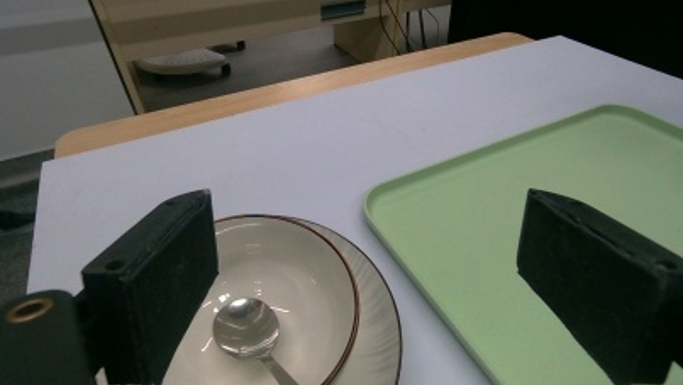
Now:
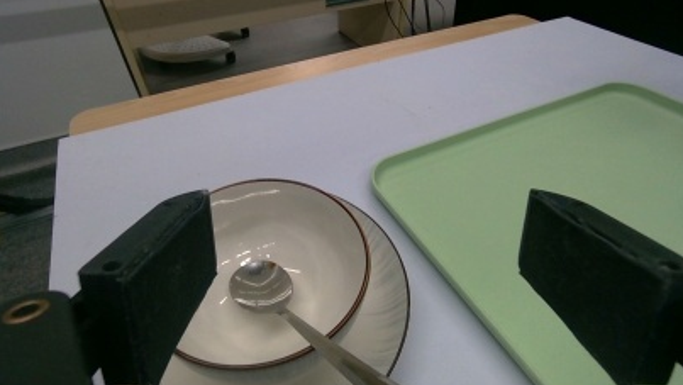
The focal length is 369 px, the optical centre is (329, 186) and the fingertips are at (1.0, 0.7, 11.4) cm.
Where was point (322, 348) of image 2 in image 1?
out of view
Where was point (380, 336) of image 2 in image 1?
[371, 382]
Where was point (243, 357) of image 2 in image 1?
out of view
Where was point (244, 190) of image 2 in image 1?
[231, 224]
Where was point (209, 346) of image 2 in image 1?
out of view
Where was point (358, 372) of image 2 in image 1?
out of view
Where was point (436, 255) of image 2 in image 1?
[429, 289]
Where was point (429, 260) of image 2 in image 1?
[420, 291]
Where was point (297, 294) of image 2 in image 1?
[284, 335]
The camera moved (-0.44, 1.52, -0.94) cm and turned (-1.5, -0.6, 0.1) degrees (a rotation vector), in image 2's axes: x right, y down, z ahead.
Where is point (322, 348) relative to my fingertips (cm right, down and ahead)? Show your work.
Same point in image 1: out of view, so can't triangulate
Depth ≈ 14.8 cm
Right of the camera = (x − centre x) × depth / focal length = (322 − 329) × 14.8 / 369 = -0.3 cm
Down from the camera = (y − centre y) × depth / focal length = (348 − 186) × 14.8 / 369 = 6.5 cm
Offset = (right, down, depth) − fingertips = (-0.3, 6.5, 14.8) − (1.0, 0.7, 11.4) = (-1.3, 5.8, 3.4) cm
Would closing now pinch that exact spot? no
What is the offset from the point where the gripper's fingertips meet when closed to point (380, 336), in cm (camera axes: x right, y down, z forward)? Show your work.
Same point in image 1: (371, 382)
Lens distortion: small
Without the rotation = (371, 382) rotated by (1.5, 0.6, -0.1) degrees = (375, 370)
Disparity in y = 370 − 336 = 34 px
Pixels from centre = 370 − 186 = 184 px
Depth = (focal length × move down − pixels from centre × move ahead) / disparity = (369 × 1.52 − 184 × (-0.94)) / 34 = (560.88 − (-172.96)) / 34 = 733.84 / 34 = 21.6 cm
Right of the camera = (x − centre x) × depth / focal length = (380 − 329) × 21.6 / 369 = 3.0 cm
Down from the camera = (y − centre y) × depth / focal length = (336 − 186) × 21.6 / 369 = 8.8 cm
Offset = (right, down, depth) − fingertips = (3.0, 8.8, 21.6) − (1.0, 0.7, 11.4) = (2.0, 8.1, 10.2) cm
Would closing now pinch that exact spot? no
